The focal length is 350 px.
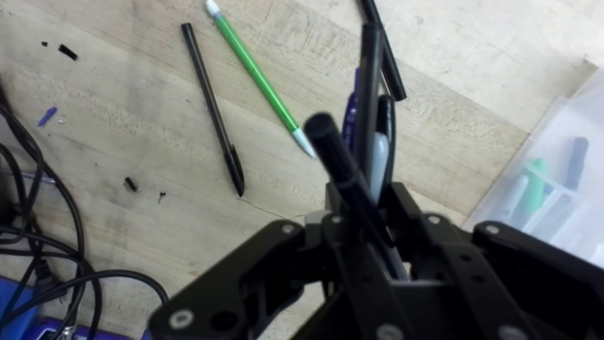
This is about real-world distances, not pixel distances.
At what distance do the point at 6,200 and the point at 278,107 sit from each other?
10.39 inches

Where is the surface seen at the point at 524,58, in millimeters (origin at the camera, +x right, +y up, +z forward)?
(176, 91, 278)

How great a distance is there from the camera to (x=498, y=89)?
288 mm

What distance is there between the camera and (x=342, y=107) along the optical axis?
29.2 centimetres

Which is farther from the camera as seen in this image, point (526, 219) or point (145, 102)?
point (526, 219)

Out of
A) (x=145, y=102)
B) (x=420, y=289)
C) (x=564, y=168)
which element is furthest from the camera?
(x=564, y=168)

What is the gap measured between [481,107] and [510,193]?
90 mm

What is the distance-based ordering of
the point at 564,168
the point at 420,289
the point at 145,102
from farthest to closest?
the point at 564,168
the point at 145,102
the point at 420,289

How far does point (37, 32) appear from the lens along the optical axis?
267 millimetres

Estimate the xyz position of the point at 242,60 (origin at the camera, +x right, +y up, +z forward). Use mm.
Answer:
(-49, 87, 273)

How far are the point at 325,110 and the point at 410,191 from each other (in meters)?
0.111

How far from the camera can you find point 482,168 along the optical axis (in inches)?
12.41

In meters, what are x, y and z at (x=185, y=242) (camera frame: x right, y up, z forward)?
(-0.118, -0.070, 0.343)

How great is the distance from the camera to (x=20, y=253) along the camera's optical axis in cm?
32.7

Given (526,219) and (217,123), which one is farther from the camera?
(526,219)

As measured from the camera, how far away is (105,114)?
293 mm

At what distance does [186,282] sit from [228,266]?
0.295 metres

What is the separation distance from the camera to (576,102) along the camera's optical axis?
29.1 cm

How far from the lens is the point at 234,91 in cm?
28.6

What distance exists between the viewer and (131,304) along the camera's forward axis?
1.225 ft

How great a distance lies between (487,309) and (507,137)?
27.3 cm

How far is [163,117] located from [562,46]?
0.329 metres

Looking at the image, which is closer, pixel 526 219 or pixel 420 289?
pixel 420 289
